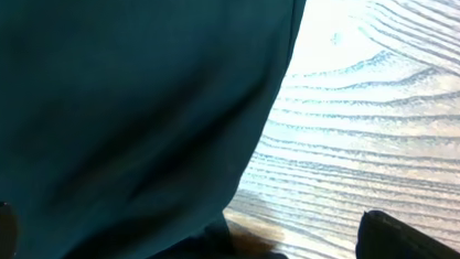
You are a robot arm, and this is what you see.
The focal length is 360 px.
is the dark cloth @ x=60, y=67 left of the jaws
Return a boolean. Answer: true
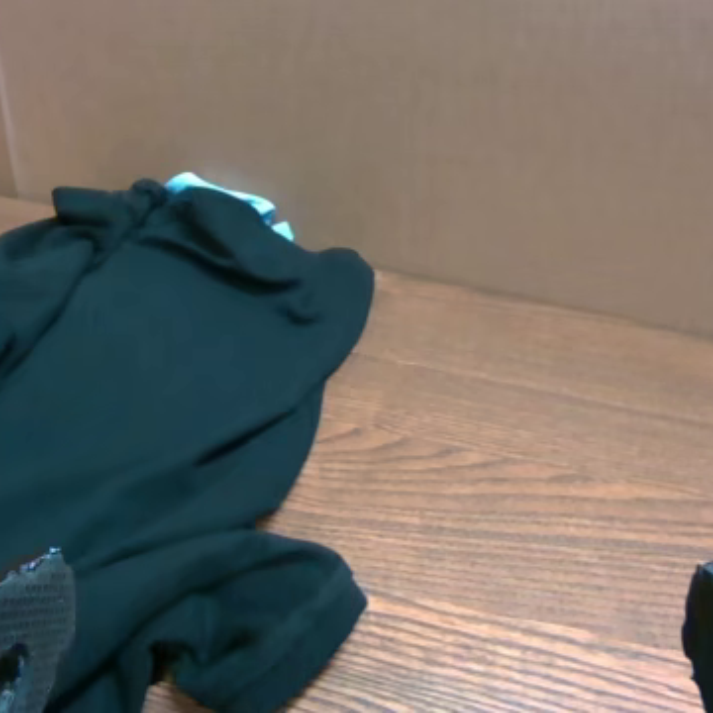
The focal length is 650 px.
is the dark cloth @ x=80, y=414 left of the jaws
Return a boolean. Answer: true
